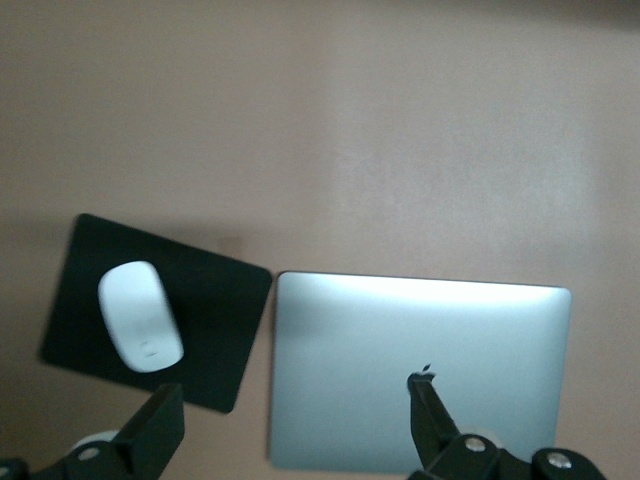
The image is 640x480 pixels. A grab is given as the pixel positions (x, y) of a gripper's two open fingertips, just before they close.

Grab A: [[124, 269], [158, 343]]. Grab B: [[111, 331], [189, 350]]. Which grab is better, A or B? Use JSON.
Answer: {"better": "B", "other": "too_narrow"}

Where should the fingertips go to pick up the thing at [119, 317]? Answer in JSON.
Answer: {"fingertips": [[104, 329], [186, 308]]}

